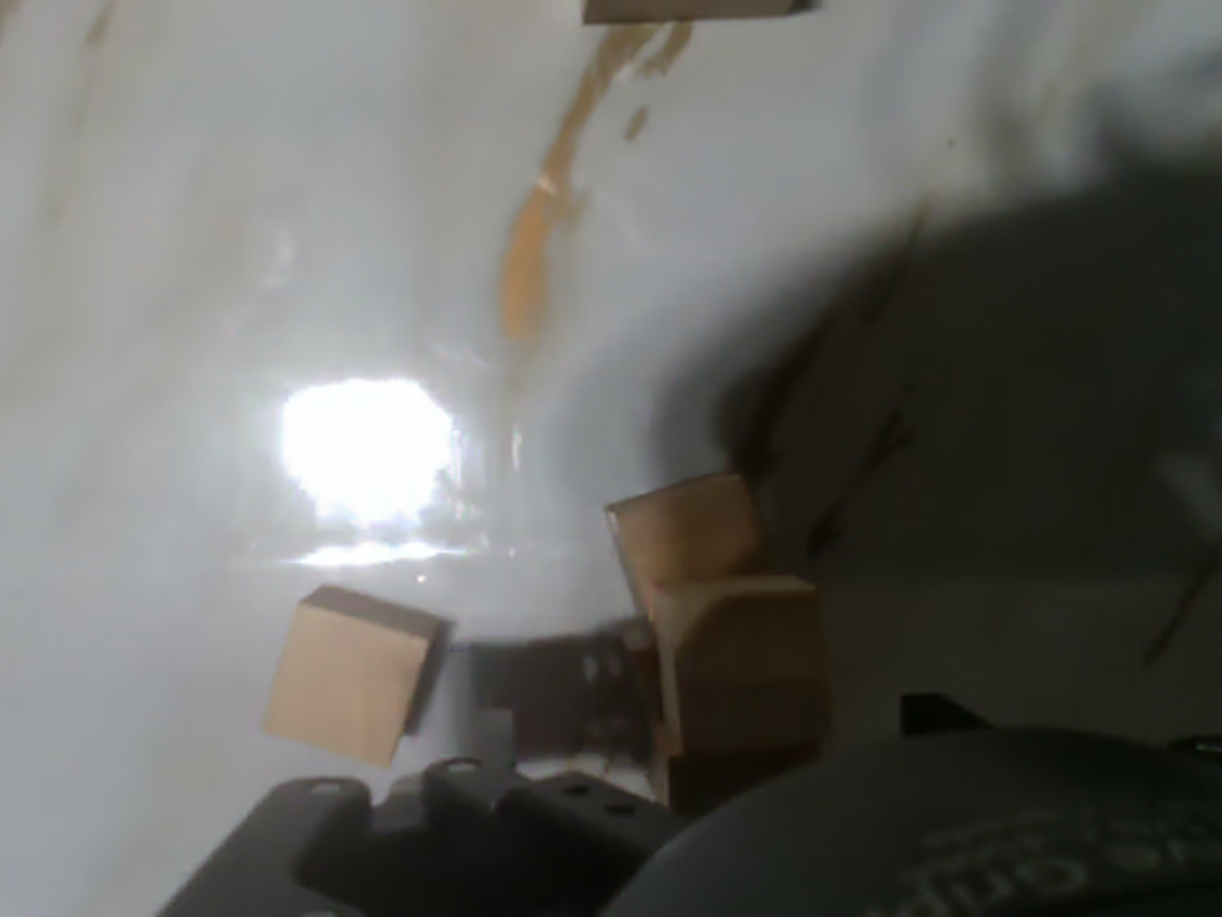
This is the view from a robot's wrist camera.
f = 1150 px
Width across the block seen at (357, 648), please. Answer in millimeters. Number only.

30

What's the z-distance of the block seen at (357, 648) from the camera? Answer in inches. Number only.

10

